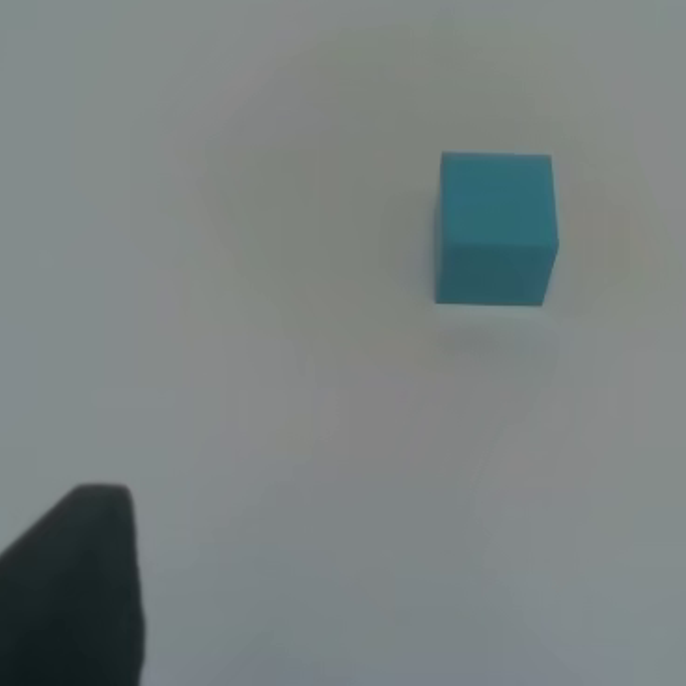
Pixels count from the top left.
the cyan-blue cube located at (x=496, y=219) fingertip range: 262 millimeters
